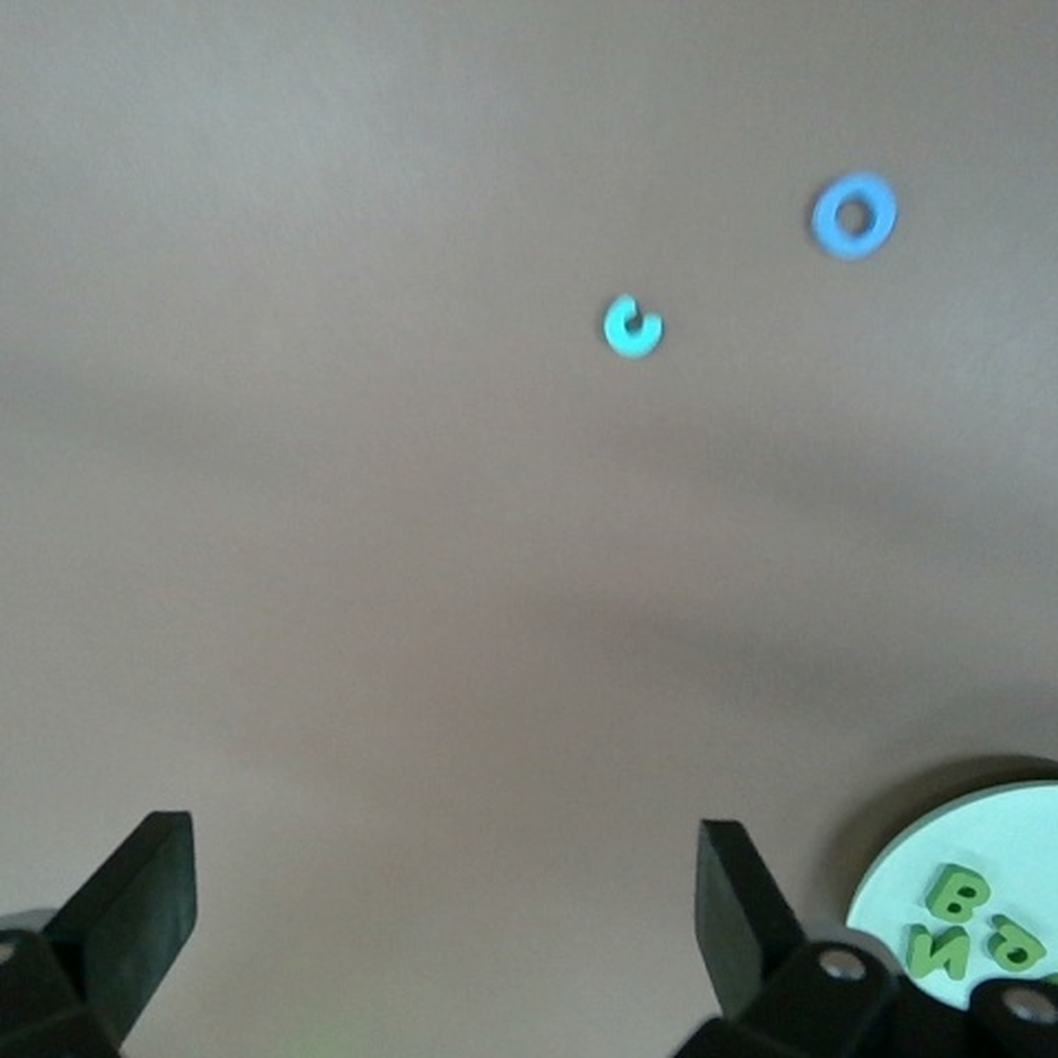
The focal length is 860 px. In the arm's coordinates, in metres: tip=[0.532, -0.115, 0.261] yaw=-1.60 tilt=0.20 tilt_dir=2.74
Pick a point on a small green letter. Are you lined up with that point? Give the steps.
Small green letter: pixel (962, 887)
Spot straight below the gripper: (519, 514)
Gap right in the picture: about 0.237 m
Gap up in the picture: about -0.206 m
Picture right, in the arm's axes = (cos(yaw), sin(yaw)) = (cos(-1.60), sin(-1.60)) = (-0.029, -1.000)
Picture up, in the arm's axes = (-sin(yaw), cos(yaw)) = (1.000, -0.029)
Move = gap right * picture right + gap up * picture up = 0.237 * (-0.029, -1.000) + (-0.206) * (1.000, -0.029) = (-0.213, -0.231) m
New position = tip + move = (0.532, -0.115) + (-0.213, -0.231) = (0.319, -0.346) m
Length of the move = sqrt((-0.213)^2 + (-0.231)^2) = 0.314 m
Lined up (within 0.02 m)? 0.314 >= 0.02, so no
